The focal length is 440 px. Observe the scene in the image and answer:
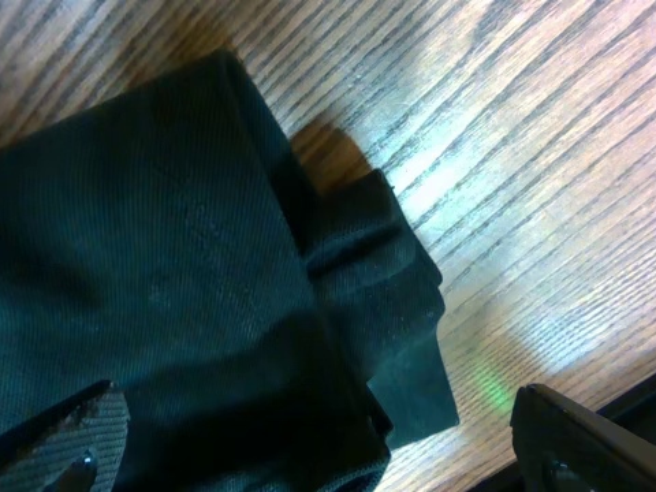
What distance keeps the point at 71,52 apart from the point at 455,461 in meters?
0.224

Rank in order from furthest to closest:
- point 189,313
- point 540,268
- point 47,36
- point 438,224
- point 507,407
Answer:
point 507,407 > point 540,268 > point 438,224 > point 189,313 > point 47,36

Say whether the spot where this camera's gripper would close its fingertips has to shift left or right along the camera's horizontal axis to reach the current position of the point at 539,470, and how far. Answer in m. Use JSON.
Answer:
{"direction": "right", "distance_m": 0.043}

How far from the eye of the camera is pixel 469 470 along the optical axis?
0.219m

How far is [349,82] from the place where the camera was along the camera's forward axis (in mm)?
108

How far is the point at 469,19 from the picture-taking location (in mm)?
106

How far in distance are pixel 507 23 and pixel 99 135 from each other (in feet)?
0.324

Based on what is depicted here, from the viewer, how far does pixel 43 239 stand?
9.6cm

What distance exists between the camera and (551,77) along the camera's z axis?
4.70 inches

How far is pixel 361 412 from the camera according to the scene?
140 mm

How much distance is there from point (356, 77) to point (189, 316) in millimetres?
72

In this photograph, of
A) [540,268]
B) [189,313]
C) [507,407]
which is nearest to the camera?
[189,313]

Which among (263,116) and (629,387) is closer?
(263,116)

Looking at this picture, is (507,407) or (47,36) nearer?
(47,36)

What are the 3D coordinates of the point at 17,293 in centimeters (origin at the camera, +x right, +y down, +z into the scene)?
(-7.4, 1.1, 10.3)

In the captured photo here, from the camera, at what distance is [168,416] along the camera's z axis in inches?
5.27

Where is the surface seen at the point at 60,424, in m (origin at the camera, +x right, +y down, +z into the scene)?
(-0.044, 0.029, 0.071)

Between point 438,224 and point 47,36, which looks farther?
point 438,224

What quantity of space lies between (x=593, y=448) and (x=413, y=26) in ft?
0.304

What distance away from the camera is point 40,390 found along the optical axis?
0.120 metres

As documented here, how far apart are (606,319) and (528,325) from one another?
0.124 feet

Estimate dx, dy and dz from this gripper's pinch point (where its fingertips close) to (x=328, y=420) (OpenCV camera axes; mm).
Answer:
(2, 20, 45)

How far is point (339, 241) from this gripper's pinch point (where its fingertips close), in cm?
4.0

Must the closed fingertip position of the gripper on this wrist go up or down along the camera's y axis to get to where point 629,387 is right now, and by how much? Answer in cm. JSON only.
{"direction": "down", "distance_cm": 3.1}

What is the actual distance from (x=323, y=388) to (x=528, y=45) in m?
0.110

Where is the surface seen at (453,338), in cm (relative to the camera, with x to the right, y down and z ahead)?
(4.7, 3.5, 16.7)

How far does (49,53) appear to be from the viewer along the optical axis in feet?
0.294
